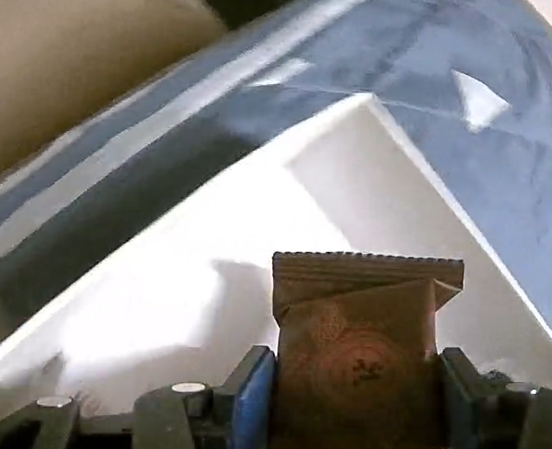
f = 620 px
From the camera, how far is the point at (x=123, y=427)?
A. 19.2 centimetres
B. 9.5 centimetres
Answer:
B. 9.5 centimetres
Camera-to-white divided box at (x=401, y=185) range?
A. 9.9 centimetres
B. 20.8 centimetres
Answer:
B. 20.8 centimetres
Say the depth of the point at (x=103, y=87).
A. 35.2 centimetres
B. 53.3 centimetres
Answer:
B. 53.3 centimetres
